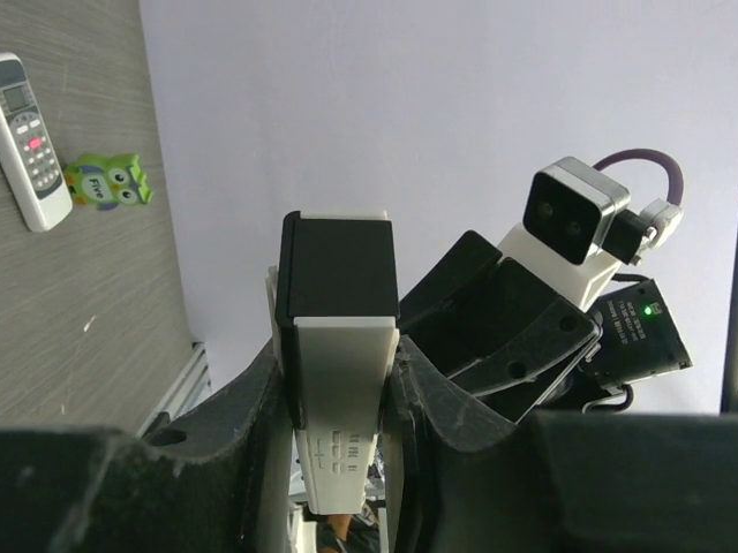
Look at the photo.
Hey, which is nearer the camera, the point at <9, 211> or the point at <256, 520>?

point at <256, 520>

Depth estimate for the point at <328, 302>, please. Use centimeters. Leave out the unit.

9.2

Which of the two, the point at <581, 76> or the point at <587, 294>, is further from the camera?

point at <581, 76>

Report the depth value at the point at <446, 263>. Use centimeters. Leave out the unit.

26.5

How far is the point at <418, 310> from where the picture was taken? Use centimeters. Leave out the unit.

24.9

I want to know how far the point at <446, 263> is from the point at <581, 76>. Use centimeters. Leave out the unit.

65.6

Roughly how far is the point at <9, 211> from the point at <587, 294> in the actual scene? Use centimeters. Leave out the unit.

41.7

